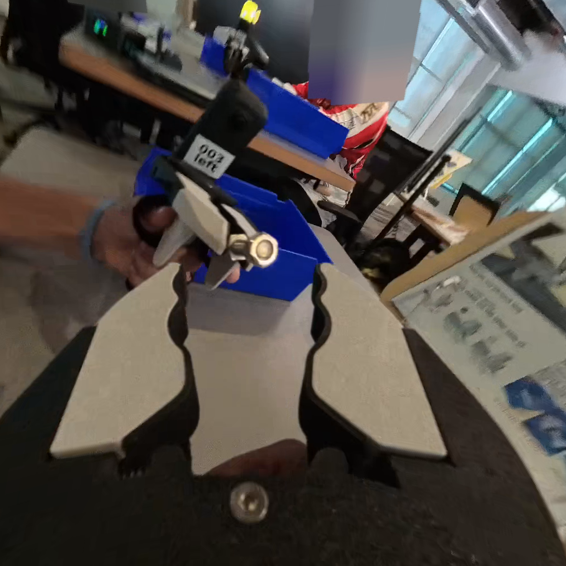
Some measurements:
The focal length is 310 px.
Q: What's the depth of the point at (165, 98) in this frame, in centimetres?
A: 61.5 cm or so.
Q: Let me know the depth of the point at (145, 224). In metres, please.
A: Approximately 0.223 m.
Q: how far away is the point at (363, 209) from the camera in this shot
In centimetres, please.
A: It's 164.3 cm away.
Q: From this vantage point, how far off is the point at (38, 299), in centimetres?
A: The camera is 29.7 cm from the point at (38, 299).
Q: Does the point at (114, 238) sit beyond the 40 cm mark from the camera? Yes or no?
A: no
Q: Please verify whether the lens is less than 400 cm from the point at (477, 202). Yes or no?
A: yes
